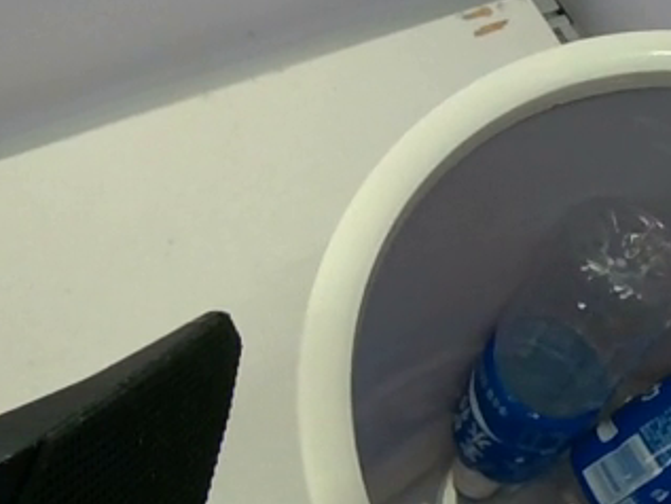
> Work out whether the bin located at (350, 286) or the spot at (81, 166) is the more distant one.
The more distant is the spot at (81, 166).
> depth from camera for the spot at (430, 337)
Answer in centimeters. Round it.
37 cm or so.
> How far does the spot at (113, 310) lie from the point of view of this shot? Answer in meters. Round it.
I'd estimate 0.58 m.
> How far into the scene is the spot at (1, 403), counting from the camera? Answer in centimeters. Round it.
Somewhere near 56 cm.
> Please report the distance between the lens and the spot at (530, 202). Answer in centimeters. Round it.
It's about 33 cm away.
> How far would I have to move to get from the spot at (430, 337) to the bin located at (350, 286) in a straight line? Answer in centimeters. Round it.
approx 12 cm
